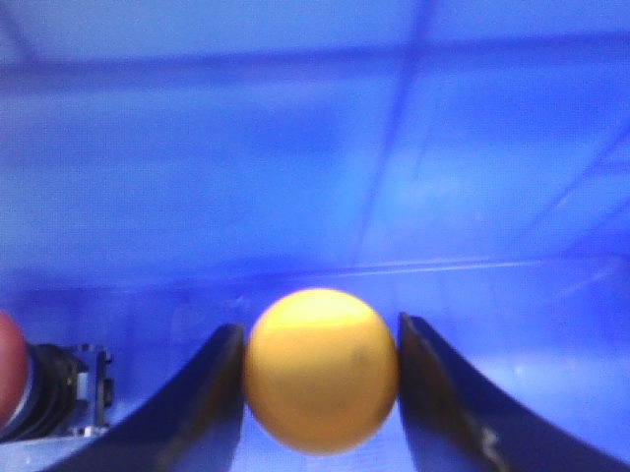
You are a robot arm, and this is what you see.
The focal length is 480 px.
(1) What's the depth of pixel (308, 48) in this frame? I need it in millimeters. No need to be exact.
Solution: Relative to the camera, pixel (308, 48) sits at a depth of 85 mm.
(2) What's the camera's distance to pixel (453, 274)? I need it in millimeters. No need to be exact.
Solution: Pixel (453, 274) appears at a camera distance of 199 mm.
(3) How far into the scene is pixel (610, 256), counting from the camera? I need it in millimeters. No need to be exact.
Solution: Pixel (610, 256) lies at roughly 199 mm from the camera.
